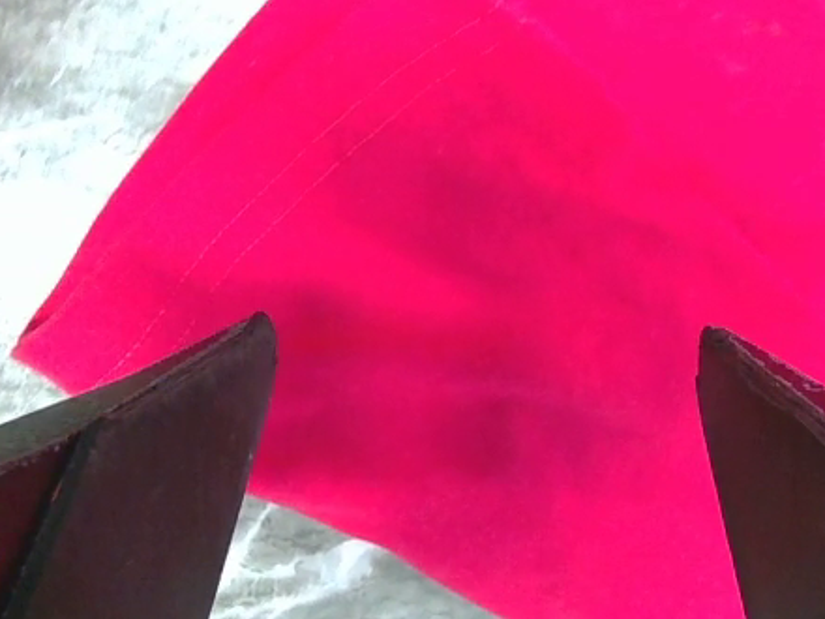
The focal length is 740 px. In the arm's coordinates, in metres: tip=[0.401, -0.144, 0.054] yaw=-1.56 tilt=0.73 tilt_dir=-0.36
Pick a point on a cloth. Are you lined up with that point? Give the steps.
Cloth: pixel (638, 70)
Spot straight below the gripper: (445, 291)
Error right in the picture ≈ 0.050 m
Error up in the picture ≈ 0.055 m
Picture right, in the arm's axes = (cos(yaw), sin(yaw)) = (cos(-1.56), sin(-1.56)) = (0.011, -1.000)
Picture up, in the arm's axes = (-sin(yaw), cos(yaw)) = (1.000, 0.011)
Move = error right · picture right + error up · picture up = 0.050 · (0.011, -1.000) + 0.055 · (1.000, 0.011) = (0.056, -0.049) m
New position = tip + move = (0.401, -0.144) + (0.056, -0.049) = (0.457, -0.193) m
Length of the move = √(0.056² + (-0.049)²) = 0.074 m
Lined up (within 0.02 m)? 0.074 ≥ 0.02, so no
